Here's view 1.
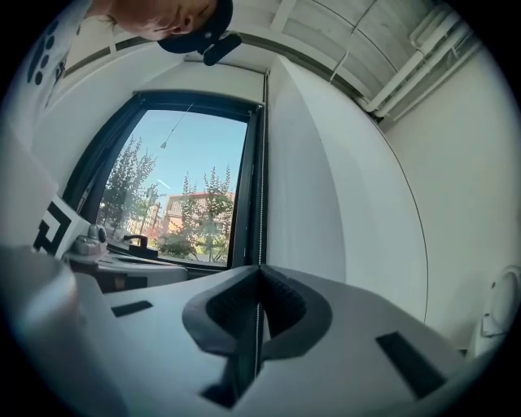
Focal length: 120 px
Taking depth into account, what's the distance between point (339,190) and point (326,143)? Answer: Roughly 7.9 cm.
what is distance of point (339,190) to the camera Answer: 13.0 cm from the camera.
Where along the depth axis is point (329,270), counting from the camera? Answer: Its depth is about 11.6 cm.
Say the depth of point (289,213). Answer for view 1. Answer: I'd say 23.1 cm.
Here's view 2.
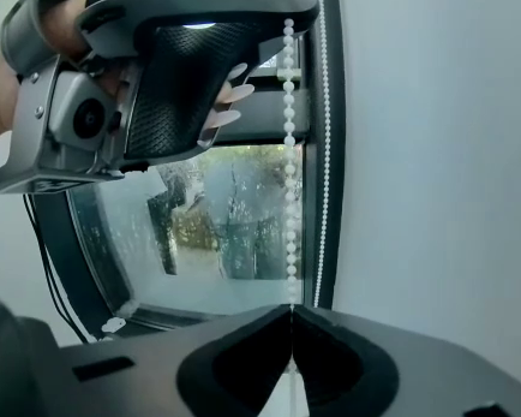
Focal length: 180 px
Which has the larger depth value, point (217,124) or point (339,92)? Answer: Point (339,92) lies farther out.
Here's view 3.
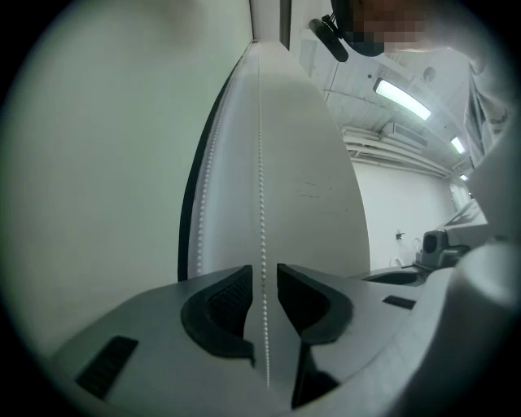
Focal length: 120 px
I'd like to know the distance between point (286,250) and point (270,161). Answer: Approximately 11.5 cm.
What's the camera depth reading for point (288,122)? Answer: 17.9 cm or so.
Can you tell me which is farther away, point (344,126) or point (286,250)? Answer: Point (344,126) is further away.
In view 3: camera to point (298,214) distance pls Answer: About 14.1 cm from the camera.
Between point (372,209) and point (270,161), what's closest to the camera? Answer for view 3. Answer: Point (270,161) is closer to the camera.
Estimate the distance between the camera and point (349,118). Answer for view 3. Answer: Depth: 135.1 cm.
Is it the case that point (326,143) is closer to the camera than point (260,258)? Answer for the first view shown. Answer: Yep.
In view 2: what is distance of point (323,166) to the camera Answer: About 19.8 cm from the camera.
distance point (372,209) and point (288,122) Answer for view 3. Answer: Somewhere around 219.0 cm.
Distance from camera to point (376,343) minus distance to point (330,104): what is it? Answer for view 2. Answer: My estimate is -12.5 cm.
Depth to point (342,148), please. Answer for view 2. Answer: Roughly 18.8 cm.
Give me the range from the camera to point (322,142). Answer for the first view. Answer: About 15.8 cm from the camera.
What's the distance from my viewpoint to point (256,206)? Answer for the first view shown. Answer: I'd say 34.7 cm.
